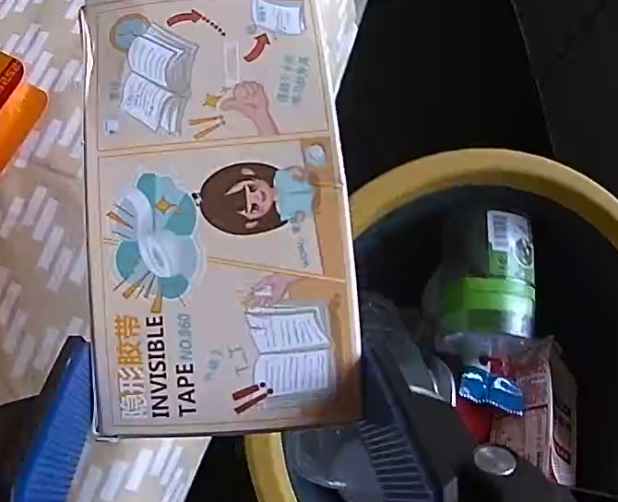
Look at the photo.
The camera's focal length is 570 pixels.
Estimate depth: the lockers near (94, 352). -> This photo doesn't show any lockers.
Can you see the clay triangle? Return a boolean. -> false
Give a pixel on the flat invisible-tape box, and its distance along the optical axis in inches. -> (213, 197), 4.6 in
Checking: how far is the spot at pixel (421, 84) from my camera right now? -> 37.9 in
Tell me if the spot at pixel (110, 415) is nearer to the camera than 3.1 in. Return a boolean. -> false
